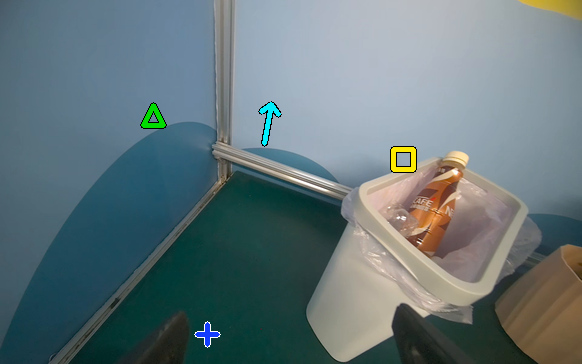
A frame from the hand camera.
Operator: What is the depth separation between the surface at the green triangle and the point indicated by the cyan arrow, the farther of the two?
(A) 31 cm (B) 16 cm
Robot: (B) 16 cm
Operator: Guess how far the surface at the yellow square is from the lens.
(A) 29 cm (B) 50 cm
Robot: (B) 50 cm
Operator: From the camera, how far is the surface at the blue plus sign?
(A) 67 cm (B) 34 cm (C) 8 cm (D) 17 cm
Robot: (B) 34 cm
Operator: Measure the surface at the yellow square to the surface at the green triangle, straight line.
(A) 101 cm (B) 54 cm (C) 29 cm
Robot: (B) 54 cm
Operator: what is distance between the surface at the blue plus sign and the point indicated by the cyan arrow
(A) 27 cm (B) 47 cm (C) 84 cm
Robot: (B) 47 cm
